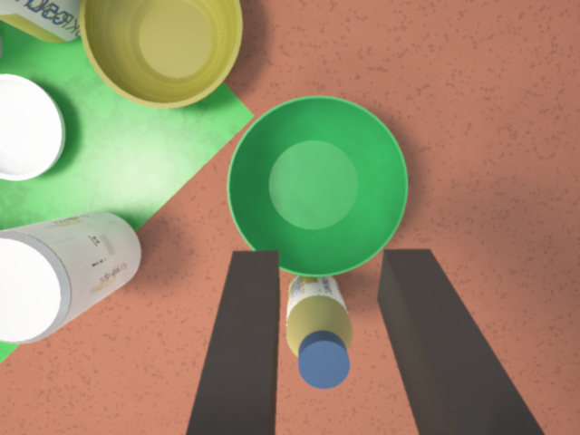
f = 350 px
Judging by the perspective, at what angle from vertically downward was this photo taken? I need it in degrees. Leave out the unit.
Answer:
8
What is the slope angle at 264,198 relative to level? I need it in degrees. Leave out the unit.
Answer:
51
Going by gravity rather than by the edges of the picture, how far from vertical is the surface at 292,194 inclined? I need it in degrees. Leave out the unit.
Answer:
90
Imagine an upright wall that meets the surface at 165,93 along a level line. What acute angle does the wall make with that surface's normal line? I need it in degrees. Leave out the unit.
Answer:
45
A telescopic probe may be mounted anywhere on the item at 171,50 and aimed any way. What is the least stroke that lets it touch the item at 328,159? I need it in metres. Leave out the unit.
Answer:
0.04
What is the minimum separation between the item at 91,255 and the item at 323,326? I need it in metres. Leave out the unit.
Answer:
0.14
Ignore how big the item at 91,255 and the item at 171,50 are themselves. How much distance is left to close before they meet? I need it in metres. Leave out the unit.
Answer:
0.10
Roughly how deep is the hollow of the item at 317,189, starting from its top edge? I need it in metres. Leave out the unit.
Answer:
0.05
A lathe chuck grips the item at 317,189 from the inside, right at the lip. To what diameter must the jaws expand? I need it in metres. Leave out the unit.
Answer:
0.13
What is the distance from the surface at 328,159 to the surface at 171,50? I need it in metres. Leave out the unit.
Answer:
0.16
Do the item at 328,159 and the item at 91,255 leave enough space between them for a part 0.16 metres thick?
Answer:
no
